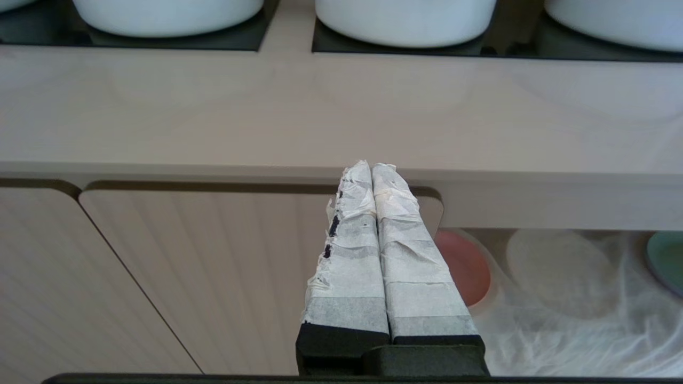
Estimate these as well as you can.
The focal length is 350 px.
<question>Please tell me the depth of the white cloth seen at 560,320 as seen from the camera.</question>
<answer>It's about 71.5 cm away.</answer>
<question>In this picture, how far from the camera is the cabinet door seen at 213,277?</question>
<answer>Somewhere near 49.4 cm.</answer>
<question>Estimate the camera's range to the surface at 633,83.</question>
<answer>The surface at 633,83 sits about 51.6 cm away.</answer>
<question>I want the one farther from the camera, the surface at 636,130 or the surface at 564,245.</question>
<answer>It would be the surface at 564,245.</answer>
